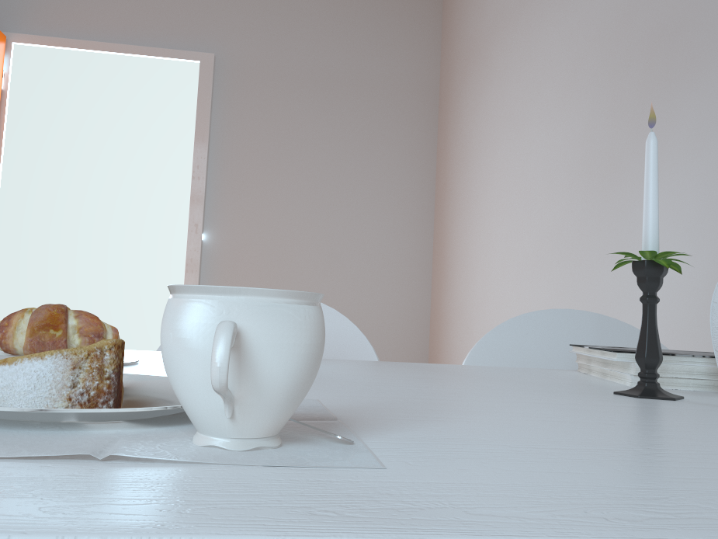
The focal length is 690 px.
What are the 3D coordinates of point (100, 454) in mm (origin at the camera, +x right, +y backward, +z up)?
(-102, -269, -73)

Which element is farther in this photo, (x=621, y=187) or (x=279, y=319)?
(x=621, y=187)

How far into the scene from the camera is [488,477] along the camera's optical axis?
28 centimetres

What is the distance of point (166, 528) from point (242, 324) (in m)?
0.11

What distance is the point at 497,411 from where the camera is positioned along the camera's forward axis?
19.7 inches

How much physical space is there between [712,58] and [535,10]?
39.5 inches

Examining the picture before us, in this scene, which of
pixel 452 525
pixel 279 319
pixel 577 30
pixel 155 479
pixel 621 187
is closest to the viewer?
pixel 452 525

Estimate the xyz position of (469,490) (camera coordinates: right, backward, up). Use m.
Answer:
(0.04, -0.25, -0.08)

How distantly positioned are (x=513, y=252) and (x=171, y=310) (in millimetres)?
2212

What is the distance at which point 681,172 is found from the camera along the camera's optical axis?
1.54 metres

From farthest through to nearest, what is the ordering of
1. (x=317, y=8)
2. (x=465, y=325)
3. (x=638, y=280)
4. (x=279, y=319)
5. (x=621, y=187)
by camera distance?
(x=317, y=8) > (x=465, y=325) > (x=621, y=187) > (x=638, y=280) > (x=279, y=319)

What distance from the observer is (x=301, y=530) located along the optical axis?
19cm

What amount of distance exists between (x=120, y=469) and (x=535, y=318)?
1048 millimetres

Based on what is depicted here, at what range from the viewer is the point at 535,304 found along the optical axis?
2218 mm

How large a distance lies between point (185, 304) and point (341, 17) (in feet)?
11.0

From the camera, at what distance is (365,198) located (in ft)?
11.0

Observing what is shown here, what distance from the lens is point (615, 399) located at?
2.10 feet

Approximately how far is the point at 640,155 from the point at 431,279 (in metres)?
1.75

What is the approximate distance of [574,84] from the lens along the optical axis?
2047 millimetres

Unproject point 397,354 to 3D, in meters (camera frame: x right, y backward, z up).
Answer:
(0.19, -3.33, -0.41)

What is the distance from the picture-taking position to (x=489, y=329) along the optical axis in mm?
2597

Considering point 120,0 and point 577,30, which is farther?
point 120,0
